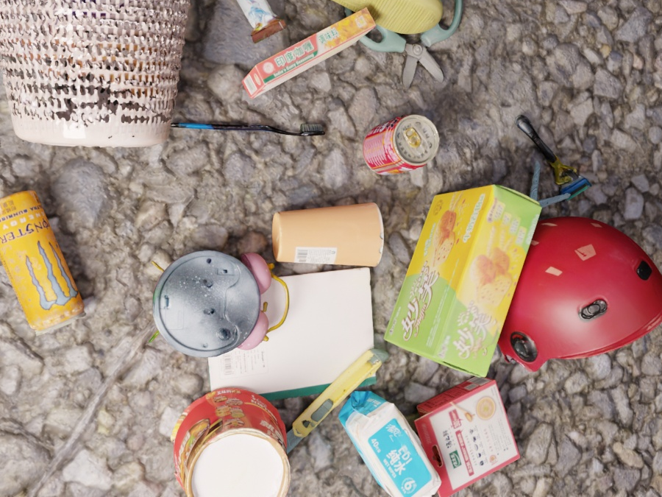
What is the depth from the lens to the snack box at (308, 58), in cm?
80.0
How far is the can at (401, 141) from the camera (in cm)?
82.6
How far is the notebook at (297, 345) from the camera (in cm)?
82.3
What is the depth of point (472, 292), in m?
0.778
